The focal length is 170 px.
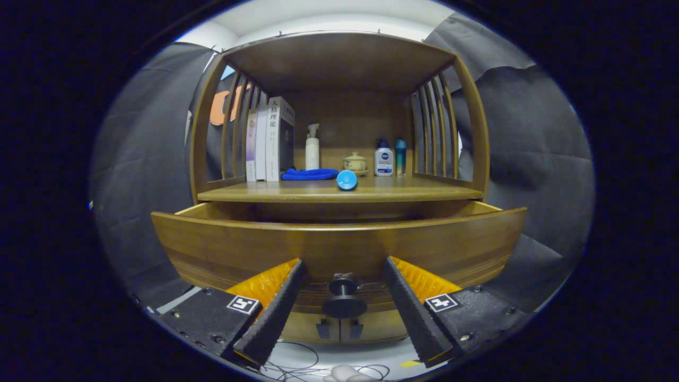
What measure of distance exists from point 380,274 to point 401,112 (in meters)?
0.597

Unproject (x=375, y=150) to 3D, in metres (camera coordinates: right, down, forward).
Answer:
(0.105, -0.170, 0.554)

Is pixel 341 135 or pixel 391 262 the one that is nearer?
pixel 391 262

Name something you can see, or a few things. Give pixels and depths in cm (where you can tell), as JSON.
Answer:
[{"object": "white pump bottle", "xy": [313, 148], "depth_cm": 50.6}, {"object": "dark round knob", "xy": [344, 298]}, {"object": "small lidded pot", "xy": [355, 162], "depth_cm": 48.6}, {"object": "blue cloth", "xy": [310, 173], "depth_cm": 42.7}, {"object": "countertop stand books", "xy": [269, 139], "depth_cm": 38.7}]

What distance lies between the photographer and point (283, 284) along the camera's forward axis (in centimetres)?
9.7

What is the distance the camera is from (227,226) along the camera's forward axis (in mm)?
132

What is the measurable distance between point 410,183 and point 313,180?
0.231 metres

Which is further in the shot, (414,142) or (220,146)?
(220,146)

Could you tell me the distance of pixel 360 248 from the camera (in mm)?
140

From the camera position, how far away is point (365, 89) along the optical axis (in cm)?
49.7

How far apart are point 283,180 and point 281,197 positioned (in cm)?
21.6

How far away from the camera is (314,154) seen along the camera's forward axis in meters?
0.512

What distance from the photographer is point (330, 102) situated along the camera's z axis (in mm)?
512

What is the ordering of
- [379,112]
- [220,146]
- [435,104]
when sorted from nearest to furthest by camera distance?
1. [435,104]
2. [379,112]
3. [220,146]

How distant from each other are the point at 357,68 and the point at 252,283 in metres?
0.543

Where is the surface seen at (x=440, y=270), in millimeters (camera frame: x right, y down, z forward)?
(110, 101, 153)

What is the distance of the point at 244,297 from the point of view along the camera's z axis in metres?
0.064

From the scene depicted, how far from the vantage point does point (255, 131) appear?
1.249ft
